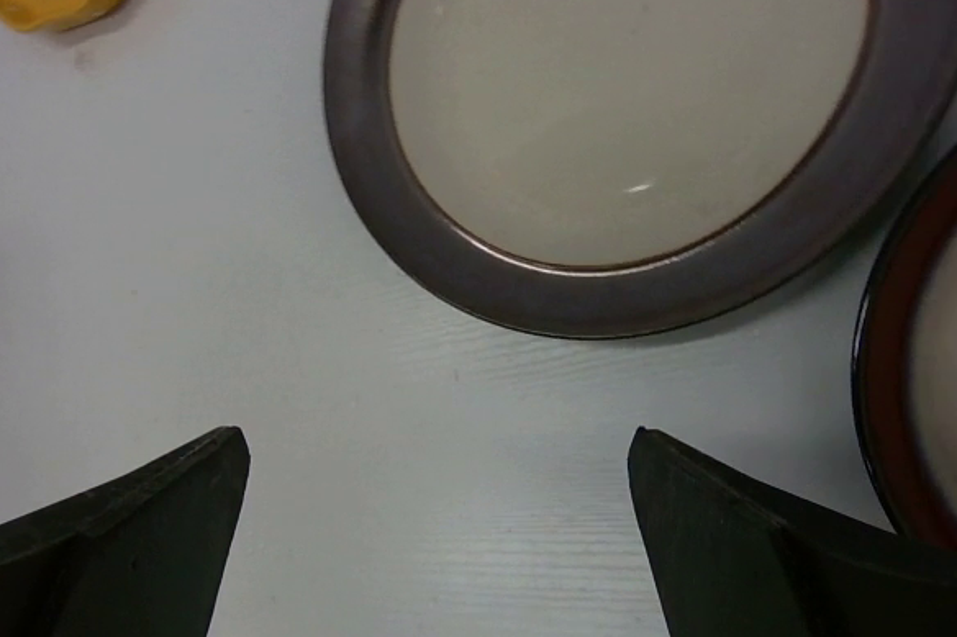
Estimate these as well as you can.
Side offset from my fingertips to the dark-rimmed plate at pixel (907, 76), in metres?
0.135 m to the right to line up with the dark-rimmed plate at pixel (907, 76).
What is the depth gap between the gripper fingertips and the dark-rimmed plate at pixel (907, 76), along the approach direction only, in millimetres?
Estimated 99 mm.
